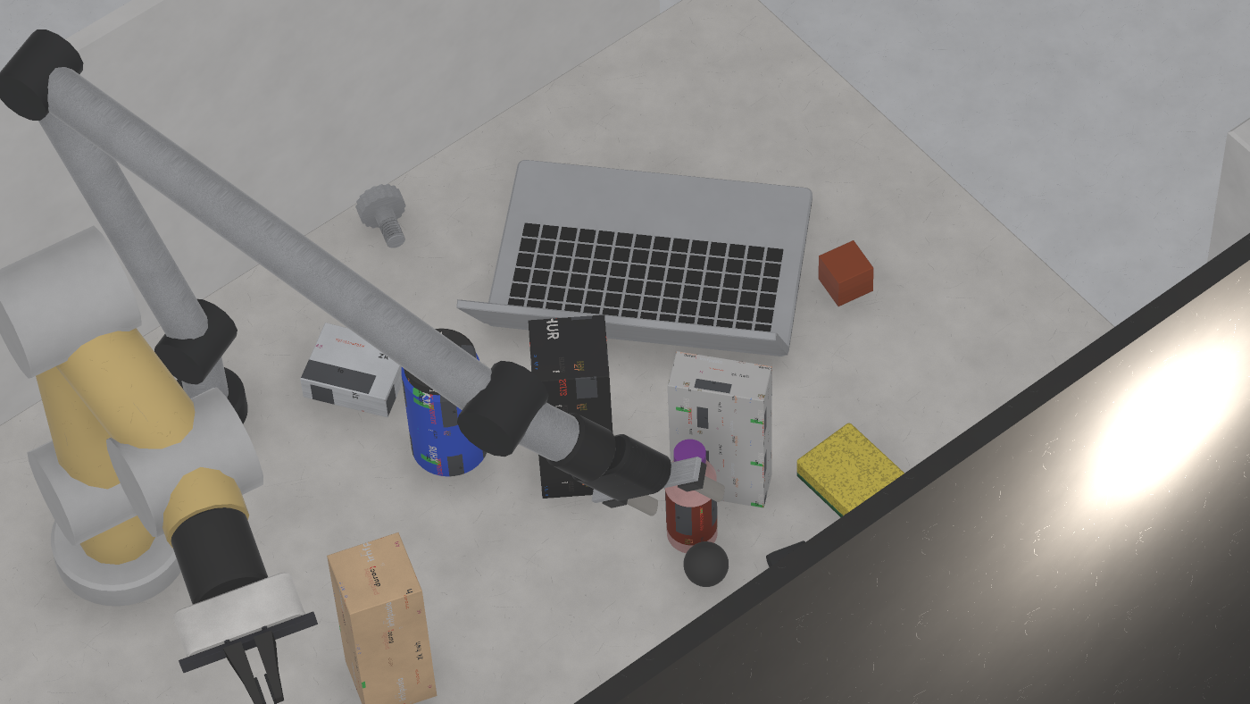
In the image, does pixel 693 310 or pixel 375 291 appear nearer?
pixel 375 291

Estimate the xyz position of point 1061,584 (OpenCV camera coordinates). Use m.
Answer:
(0.376, 0.200, 3.256)

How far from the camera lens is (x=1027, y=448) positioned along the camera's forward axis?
3021 mm

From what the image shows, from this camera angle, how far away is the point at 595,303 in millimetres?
3749

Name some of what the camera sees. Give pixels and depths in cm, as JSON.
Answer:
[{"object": "bolt", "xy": [383, 212], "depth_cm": 379.8}, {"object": "box", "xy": [351, 372], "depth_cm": 368.5}]

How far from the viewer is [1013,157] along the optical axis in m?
4.944

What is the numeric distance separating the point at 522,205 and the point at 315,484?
0.382m

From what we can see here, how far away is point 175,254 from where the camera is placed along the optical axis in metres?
3.947

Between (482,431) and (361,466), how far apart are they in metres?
0.471

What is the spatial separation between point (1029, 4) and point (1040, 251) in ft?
1.373

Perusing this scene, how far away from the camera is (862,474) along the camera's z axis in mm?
3604

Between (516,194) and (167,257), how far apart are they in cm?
45.1

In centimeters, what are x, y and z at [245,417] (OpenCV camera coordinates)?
(-37.0, 6.4, 369.1)

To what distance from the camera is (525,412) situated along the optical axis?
10.526 ft

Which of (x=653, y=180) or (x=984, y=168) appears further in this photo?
(x=984, y=168)

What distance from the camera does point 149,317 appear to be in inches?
157.14

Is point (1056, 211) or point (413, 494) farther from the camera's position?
point (1056, 211)

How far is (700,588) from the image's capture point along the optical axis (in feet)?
11.702
